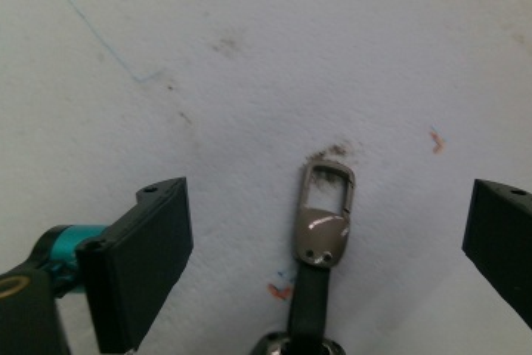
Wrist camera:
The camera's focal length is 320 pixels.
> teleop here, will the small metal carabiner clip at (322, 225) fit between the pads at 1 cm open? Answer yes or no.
No.
